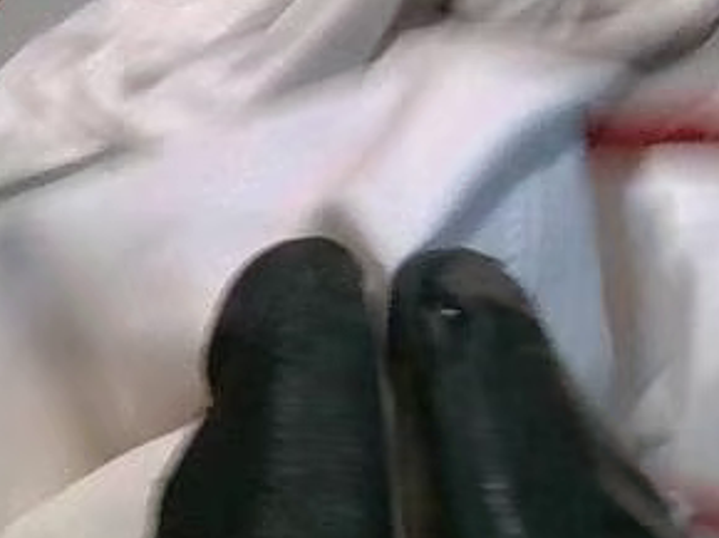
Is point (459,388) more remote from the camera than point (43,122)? no
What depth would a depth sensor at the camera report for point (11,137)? 0.547m
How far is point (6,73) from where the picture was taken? 0.594m
